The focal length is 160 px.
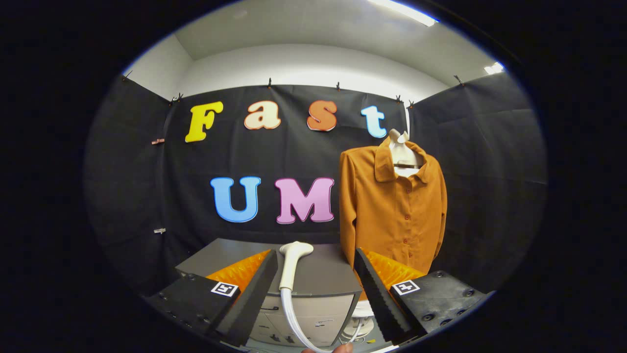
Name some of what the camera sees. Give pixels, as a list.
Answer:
- white hanger [402, 152]
- flexible white hose [294, 318]

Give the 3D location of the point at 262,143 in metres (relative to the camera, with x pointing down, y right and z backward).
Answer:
(-0.269, -0.324, -0.901)

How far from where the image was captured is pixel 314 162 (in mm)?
971

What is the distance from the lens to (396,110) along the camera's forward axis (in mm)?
1161

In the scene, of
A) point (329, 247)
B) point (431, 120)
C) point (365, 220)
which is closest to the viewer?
point (365, 220)

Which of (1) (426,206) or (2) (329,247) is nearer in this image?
(1) (426,206)

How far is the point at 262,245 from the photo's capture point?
0.544 metres

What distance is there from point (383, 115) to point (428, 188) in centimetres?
94.5

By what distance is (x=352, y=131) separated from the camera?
1.046 m

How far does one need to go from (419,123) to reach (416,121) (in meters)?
0.057

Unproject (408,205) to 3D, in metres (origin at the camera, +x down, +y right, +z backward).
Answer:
(0.081, 0.292, -0.446)

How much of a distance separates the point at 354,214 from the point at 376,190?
0.102 meters

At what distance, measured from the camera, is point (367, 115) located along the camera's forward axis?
1083 mm

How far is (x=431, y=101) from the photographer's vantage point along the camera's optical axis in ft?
2.799

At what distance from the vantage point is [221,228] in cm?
83.2

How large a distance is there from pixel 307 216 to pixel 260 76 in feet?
4.054

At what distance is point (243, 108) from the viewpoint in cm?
86.8

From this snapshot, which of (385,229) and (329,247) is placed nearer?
(385,229)
